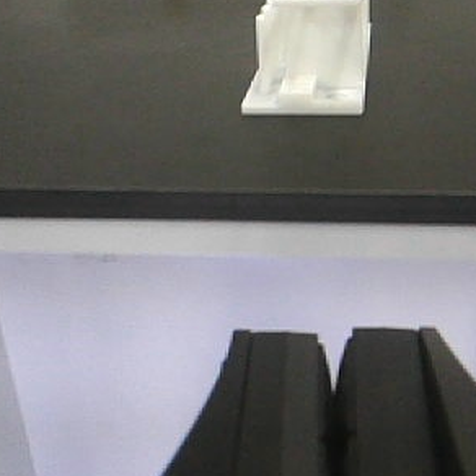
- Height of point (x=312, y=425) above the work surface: 0.185 metres.
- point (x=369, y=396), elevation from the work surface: 0.182 metres.
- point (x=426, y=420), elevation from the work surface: 0.182 metres.
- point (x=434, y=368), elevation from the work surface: 0.183 metres.
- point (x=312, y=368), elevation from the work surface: 0.183 metres.
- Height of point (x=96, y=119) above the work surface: 0.000 metres.
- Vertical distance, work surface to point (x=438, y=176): 0.000 metres.
